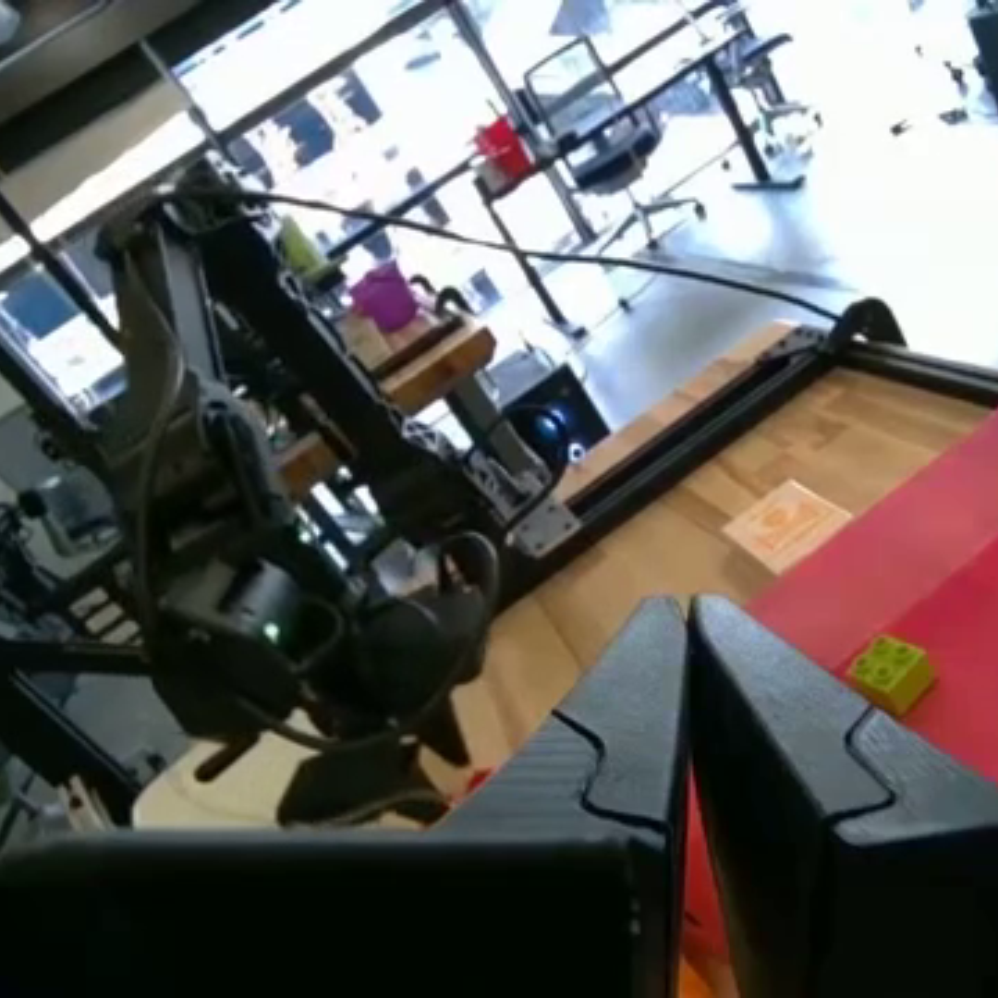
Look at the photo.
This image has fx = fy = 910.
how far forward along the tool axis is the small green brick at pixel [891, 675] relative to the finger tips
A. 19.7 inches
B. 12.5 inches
B.
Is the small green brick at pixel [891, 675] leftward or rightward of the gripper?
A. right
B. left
A.
